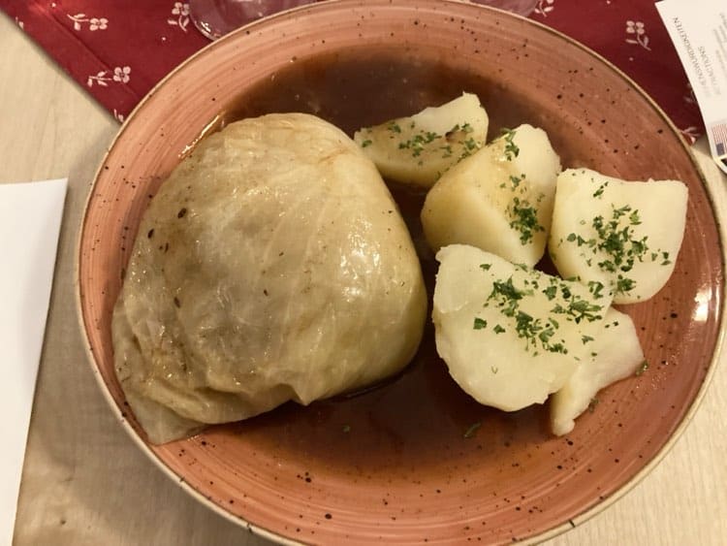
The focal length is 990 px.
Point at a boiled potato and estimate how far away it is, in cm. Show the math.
Location: (510, 326)
Endpoints: (434, 287), (580, 361)
Span in the image = √((580 - 434)² + (361 - 287)²) = 164 px
True span ≈ 6.4 cm
Distance from the camera = focal length × true span / span in the image = 990 × 6.4 / 164 = 38.6 cm
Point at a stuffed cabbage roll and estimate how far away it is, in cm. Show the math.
Location: (264, 279)
Endpoints: (136, 416), (374, 169)
Span in the image = √((374 - 136)² + (416 - 169)²) = 343 px
True span ≈ 14.0 cm
Distance from the camera = focal length × true span / span in the image = 990 × 14.0 / 343 = 40.4 cm
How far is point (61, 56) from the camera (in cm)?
52.0
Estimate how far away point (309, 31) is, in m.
0.498
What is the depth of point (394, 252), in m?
0.412
